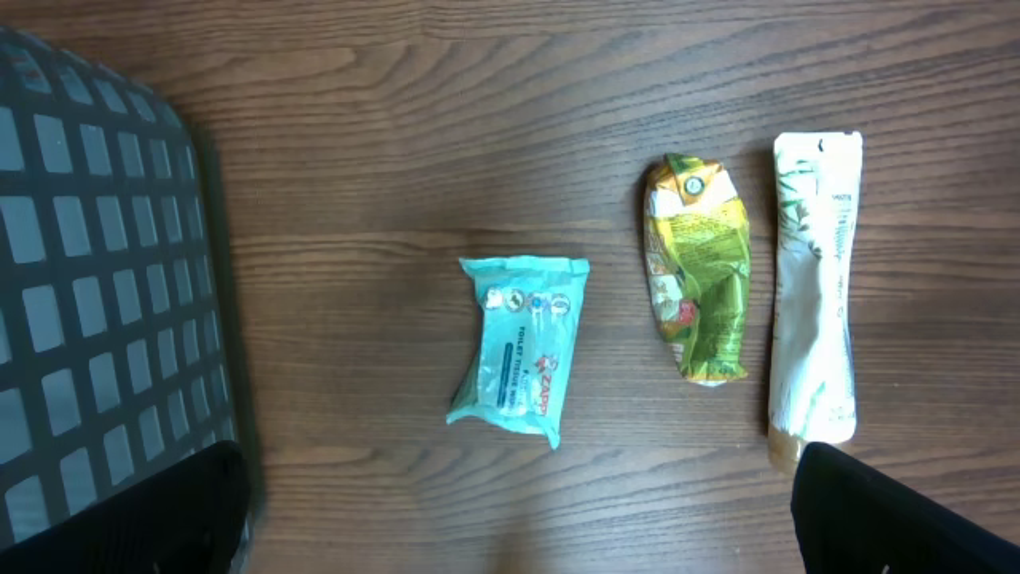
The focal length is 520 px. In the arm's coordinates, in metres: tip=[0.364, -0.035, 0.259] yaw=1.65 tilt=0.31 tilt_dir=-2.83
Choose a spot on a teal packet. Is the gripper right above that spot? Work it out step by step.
Teal packet: at (529, 287)
Going straight down, the gripper lands at: (537, 282)
Gap right in the picture ≈ -0.005 m
Gap up in the picture ≈ -0.004 m
Picture right, in the arm's axes = (cos(yaw), sin(yaw)) = (cos(1.65), sin(1.65)) = (-0.079, 0.997)
Picture up, in the arm's axes = (-sin(yaw), cos(yaw)) = (-0.997, -0.079)
Move = gap right × picture right + gap up × picture up = -0.005 × (-0.079, 0.997) + (-0.004) × (-0.997, -0.079) = (0.004, -0.005) m
Goal = tip + move = (0.364, -0.035) + (0.004, -0.005) = (0.368, -0.040) m
Distance to move = √(0.004² + (-0.005)²) = 0.006 m
Lined up (within 0.02 m)? 0.006 < 0.02, so yes
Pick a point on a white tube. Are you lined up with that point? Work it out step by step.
White tube: at (813, 405)
Going straight down, the gripper lands at: (537, 282)
Gap right in the picture ≈ 0.168 m
Gap up in the picture ≈ -0.067 m
Picture right, in the arm's axes = (cos(yaw), sin(yaw)) = (cos(1.65), sin(1.65)) = (-0.079, 0.997)
Picture up, in the arm's axes = (-sin(yaw), cos(yaw)) = (-0.997, -0.079)
Move = gap right × picture right + gap up × picture up = 0.168 × (-0.079, 0.997) + (-0.067) × (-0.997, -0.079) = (0.054, 0.173) m
Goal = tip + move = (0.364, -0.035) + (0.054, 0.173) = (0.418, 0.138) m
Distance to move = √(0.054² + 0.173²) = 0.181 m
Lined up (within 0.02 m)? 0.181 ≥ 0.02, so no
